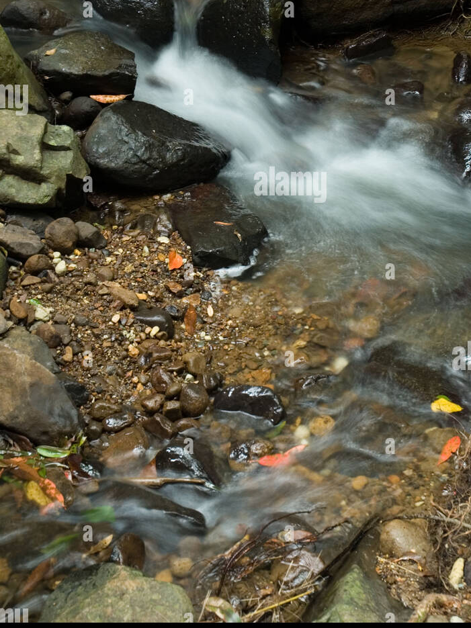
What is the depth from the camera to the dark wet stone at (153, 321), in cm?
452.3
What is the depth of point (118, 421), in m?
3.969
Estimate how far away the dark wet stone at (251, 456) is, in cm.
388.3
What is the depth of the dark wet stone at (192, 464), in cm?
373.4
